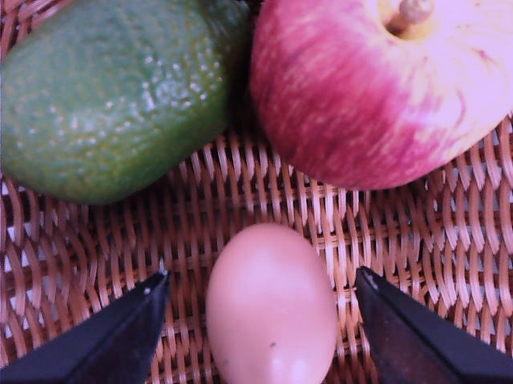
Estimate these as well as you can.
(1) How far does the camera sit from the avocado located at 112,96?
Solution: ~0.089 m
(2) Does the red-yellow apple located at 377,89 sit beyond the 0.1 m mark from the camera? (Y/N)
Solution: N
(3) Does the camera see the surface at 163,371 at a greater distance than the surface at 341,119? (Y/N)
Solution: Y
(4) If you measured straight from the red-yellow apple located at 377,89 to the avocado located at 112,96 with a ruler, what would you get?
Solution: ~0.062 m
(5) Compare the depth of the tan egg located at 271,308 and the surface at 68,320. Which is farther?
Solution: The surface at 68,320
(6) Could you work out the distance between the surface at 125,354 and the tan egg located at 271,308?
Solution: ~0.040 m
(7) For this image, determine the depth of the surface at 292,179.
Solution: ~0.146 m
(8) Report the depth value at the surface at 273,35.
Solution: ~0.085 m
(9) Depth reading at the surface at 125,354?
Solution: ~0.090 m
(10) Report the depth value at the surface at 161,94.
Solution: ~0.093 m
